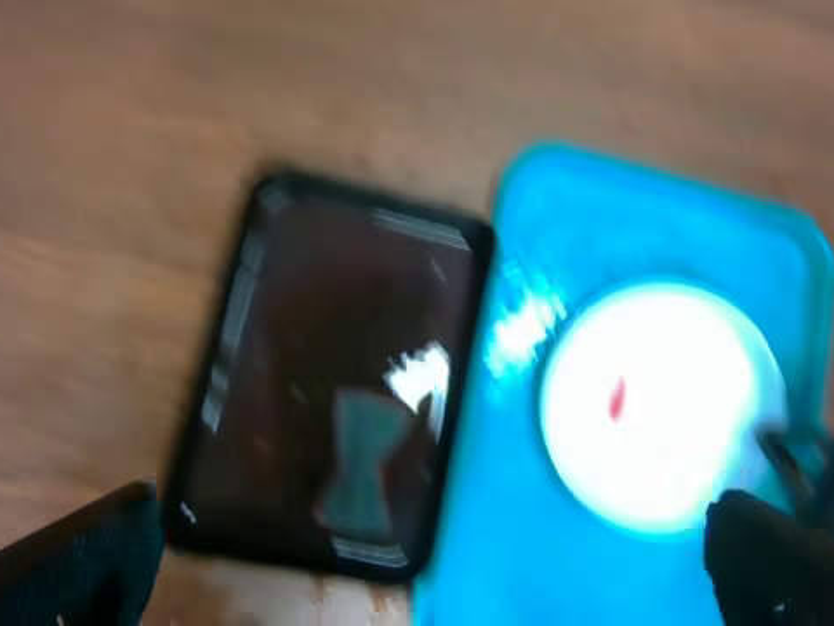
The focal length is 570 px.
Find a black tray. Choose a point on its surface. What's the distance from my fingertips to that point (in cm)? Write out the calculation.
Where the fingertips would meet: pixel (431, 514), depth ≈ 9.5 cm
Black tray: pixel (308, 472), depth ≈ 41.2 cm
Ahead = object depth - fingertip depth = 41.2 - 9.5 = 31.7 cm
Right of the fingertips ≈ -9.3 cm
Down from the fingertips ≈ 8.1 cm
Total distance = √(ahead² + right² + down²) = √(31.7² + (-9.3)² + 8.1²) = 34.0 cm
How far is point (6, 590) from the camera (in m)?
0.062
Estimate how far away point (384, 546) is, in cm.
41.3
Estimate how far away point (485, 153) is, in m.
0.467
